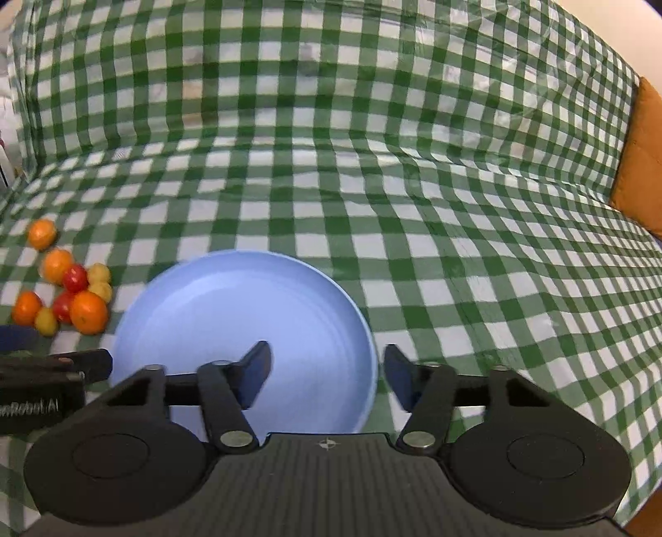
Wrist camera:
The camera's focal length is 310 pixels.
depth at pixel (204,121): 16.7 inches
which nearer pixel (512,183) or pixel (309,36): pixel (309,36)
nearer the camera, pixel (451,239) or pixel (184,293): pixel (184,293)
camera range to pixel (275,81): 15.8 inches
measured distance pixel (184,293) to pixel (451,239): 11.8 inches
